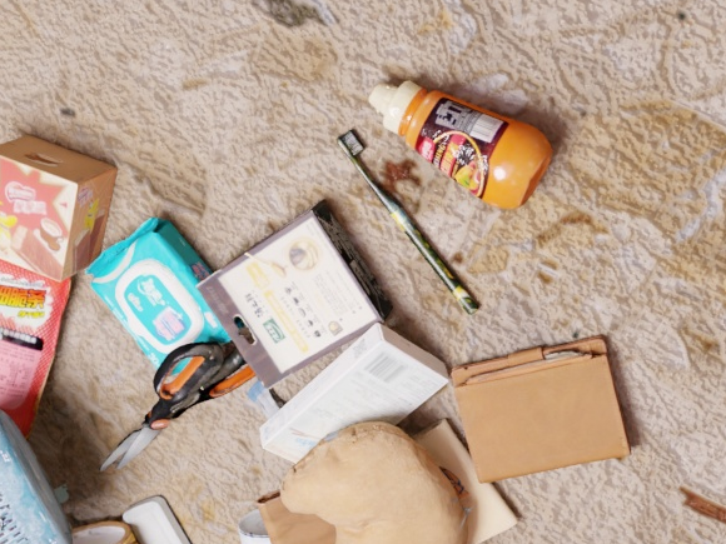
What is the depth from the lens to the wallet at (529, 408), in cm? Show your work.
Edges: (462, 429), (618, 393)
True span across the line of sight ≈ 13.4 cm
Span in the image = √((618 - 462)² + (429 - 393)²) = 160 px
Focal length ≈ 1150 px
Distance from the camera = focal length · true span / span in the image = 1150 · 13.4 / 160 = 96.3 cm
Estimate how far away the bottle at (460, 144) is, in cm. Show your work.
Edges: (367, 102), (547, 170)
True span across the line of sight ≈ 15.0 cm
Span in the image = √((547 - 367)² + (170 - 102)²) = 192 px
Distance from the camera = focal length · true span / span in the image = 1150 · 15.0 / 192 = 89.8 cm
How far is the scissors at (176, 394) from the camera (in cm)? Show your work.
Edges: (100, 468), (250, 368)
True span across the line of sight ≈ 17.0 cm
Span in the image = √((250 - 100)² + (468 - 368)²) = 180 px
Distance from the camera = focal length · true span / span in the image = 1150 · 17.0 / 180 = 108.6 cm
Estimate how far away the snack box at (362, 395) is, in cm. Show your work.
Edges: (285, 460), (419, 347)
True span across the line of sight ≈ 15.4 cm
Span in the image = √((419 - 285)² + (460 - 347)²) = 175 px
Distance from the camera = focal length · true span / span in the image = 1150 · 15.4 / 175 = 101.2 cm
